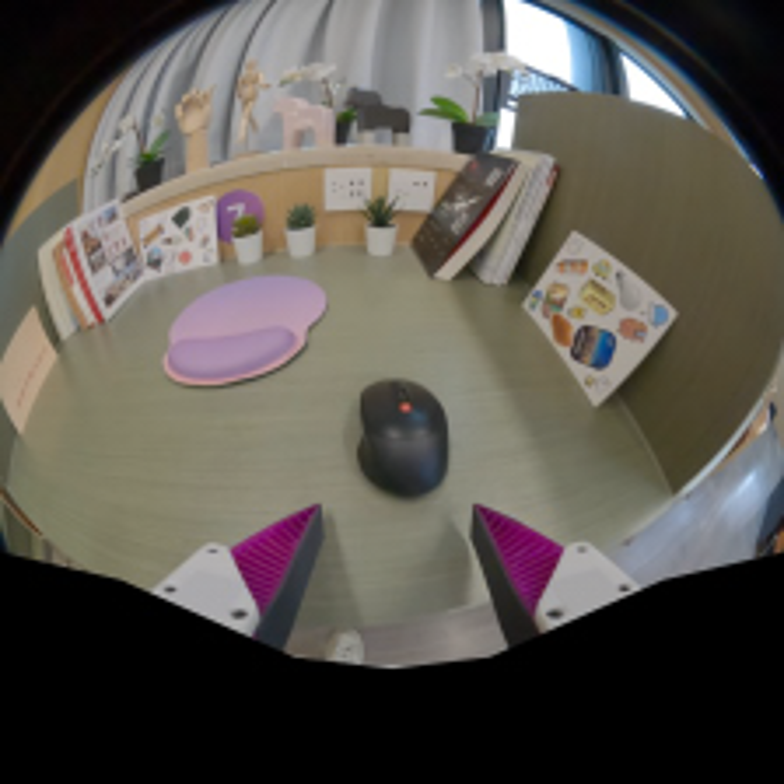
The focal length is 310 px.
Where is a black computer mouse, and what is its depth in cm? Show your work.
Pixel: (404, 446)
Opposite edges: (362, 439), (446, 439)
Size in the image = 446 − 362 = 84 px
Physical size ≈ 5.9 cm
Distance from the camera = focal length × physical size / size in the image = 310 × 5.9 / 84 = 21.8 cm
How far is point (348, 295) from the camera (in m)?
0.412
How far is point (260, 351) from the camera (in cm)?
29.1
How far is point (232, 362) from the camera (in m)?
0.279
